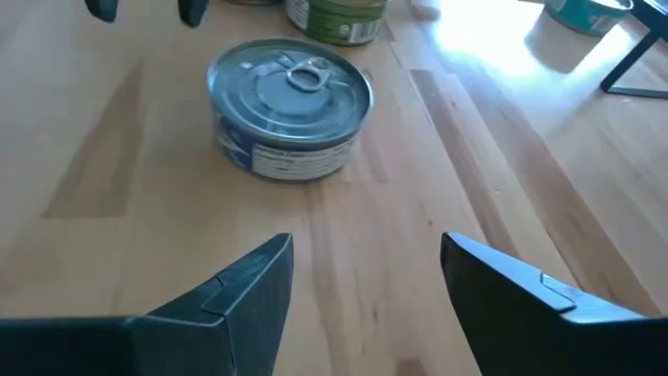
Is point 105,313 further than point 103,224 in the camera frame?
No

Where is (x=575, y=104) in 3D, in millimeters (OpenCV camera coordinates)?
(207, -75, 297)

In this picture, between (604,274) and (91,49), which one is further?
(91,49)

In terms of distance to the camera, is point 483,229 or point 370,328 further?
point 483,229

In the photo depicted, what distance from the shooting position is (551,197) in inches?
8.61

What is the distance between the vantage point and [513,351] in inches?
2.77

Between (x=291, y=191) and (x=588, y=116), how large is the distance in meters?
0.272

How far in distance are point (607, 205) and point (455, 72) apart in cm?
15.0

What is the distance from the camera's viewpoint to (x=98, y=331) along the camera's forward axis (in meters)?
0.034

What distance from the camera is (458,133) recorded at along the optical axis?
0.238m

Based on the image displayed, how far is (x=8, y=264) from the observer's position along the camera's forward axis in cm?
13.0

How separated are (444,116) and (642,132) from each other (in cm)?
19.5

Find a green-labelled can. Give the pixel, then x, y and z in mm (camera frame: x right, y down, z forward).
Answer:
(334, 16), at (-5, -130, 253)

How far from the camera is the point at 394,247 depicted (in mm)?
172

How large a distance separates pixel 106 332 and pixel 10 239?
0.149 metres

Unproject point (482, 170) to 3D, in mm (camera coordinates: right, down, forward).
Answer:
(92, -12, 220)

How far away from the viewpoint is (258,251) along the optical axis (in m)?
0.088

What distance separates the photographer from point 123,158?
0.169 metres
